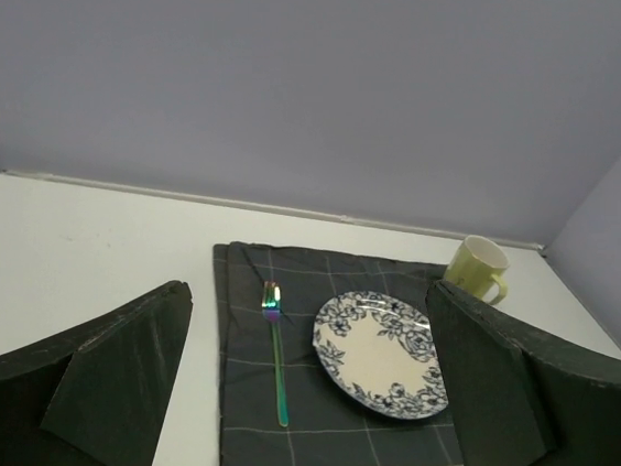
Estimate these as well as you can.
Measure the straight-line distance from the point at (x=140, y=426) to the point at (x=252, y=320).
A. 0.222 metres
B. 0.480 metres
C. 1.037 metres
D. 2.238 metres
B
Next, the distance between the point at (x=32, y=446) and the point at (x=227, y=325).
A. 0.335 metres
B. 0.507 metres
B
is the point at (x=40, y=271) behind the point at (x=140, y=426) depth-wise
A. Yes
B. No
A
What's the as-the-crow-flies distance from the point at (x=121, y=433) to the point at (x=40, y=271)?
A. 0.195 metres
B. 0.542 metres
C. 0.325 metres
B
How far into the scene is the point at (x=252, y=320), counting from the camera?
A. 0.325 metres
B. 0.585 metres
B
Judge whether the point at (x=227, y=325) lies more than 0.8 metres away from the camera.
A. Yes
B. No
B
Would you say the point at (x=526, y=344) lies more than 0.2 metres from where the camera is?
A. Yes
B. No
B
